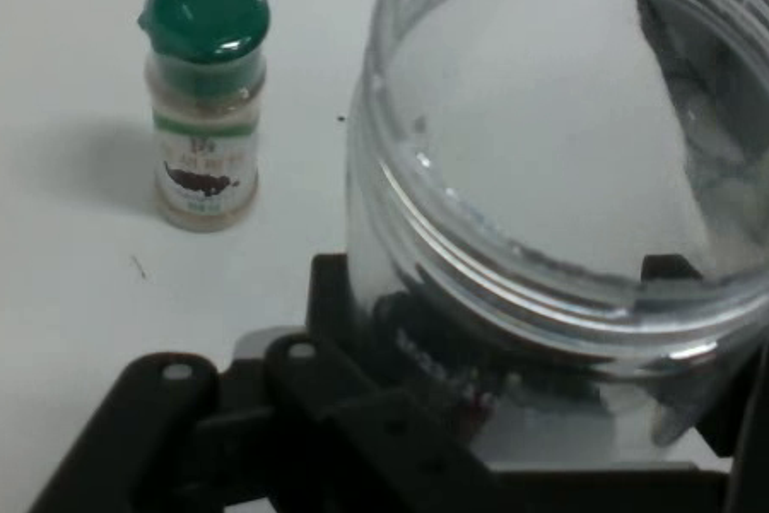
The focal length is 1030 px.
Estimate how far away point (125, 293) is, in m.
0.366
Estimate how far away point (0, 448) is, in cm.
33.6
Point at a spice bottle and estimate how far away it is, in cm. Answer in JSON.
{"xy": [205, 12], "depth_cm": 30.1}
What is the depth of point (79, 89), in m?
0.410
